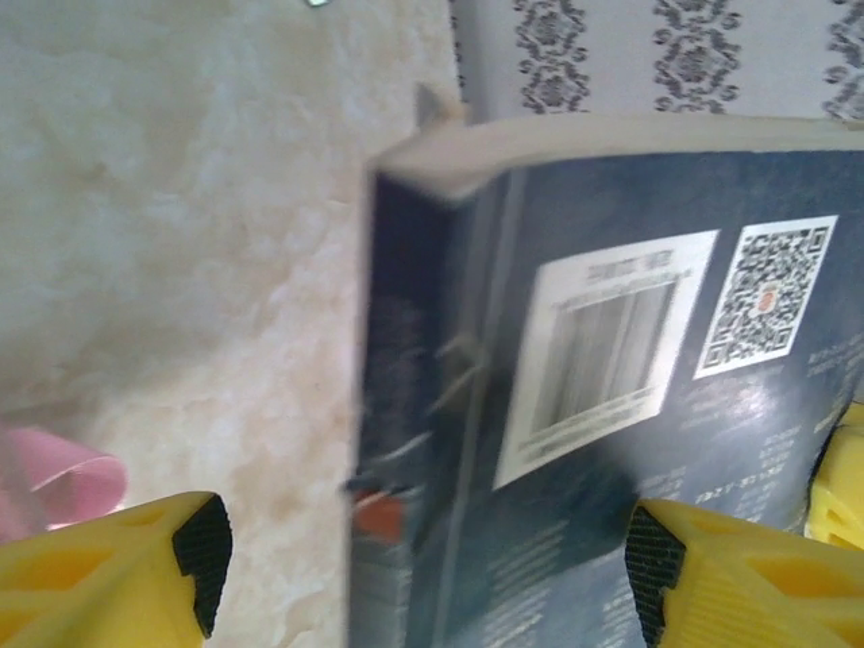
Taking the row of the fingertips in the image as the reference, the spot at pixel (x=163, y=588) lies below it.
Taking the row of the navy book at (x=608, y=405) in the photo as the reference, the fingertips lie below it.
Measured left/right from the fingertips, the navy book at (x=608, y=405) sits 1.0 in to the right.
